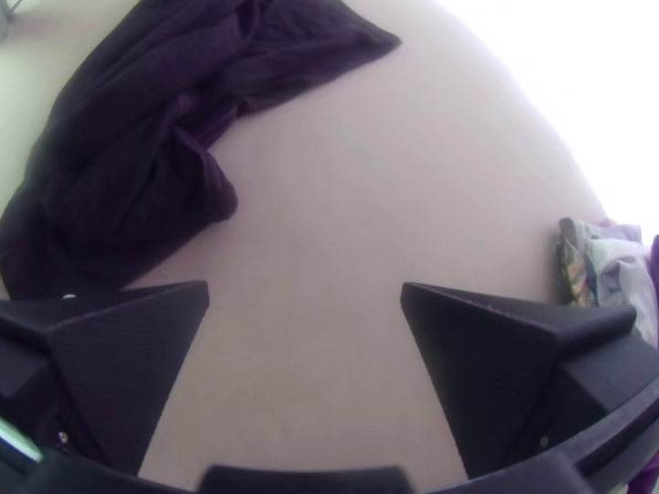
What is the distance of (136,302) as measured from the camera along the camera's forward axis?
2.48 inches

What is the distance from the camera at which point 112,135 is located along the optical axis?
15.8cm

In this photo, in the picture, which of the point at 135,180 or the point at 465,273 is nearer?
the point at 135,180

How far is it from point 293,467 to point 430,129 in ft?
1.093

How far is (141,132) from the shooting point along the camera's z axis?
16.9 cm

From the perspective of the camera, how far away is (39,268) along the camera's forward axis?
163 millimetres

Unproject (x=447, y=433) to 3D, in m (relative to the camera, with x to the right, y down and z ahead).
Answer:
(0.106, 0.168, 0.231)

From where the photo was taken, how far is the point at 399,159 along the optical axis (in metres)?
0.279

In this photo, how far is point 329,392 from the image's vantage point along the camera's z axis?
0.708ft

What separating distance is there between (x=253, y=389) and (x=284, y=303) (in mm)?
67

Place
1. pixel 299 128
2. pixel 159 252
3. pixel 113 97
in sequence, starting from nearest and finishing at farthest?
pixel 113 97 < pixel 159 252 < pixel 299 128

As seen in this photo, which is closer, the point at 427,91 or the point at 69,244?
the point at 69,244

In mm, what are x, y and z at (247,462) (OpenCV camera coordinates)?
(-56, 161, 186)

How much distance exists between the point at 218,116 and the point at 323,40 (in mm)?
152

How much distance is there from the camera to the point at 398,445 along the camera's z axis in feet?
0.717

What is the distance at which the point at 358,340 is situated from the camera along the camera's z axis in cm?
23.1

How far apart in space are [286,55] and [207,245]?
20.4cm

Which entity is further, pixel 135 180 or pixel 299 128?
pixel 299 128

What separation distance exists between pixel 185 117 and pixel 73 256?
0.443ft

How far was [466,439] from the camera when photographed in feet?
0.231

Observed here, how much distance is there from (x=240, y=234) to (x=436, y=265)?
16.5 cm

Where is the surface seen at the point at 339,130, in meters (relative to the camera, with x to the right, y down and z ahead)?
(0.009, -0.104, 0.269)

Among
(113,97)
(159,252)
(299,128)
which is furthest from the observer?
(299,128)
